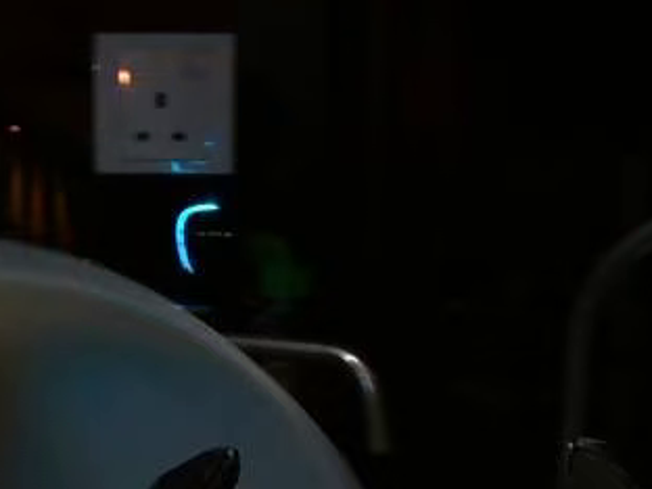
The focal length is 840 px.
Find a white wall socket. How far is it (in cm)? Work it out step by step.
Location: (164, 97)
Edge pixels: (95, 104), (233, 104)
Size in pixels = 233 - 95 = 138 px
Actual size ~ 8.2 cm
Distance = focal length * actual size / size in pixels = 840 * 8.2 / 138 = 49.9 cm
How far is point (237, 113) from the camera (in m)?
0.497
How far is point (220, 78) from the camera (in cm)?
49.6
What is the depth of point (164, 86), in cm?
49.5
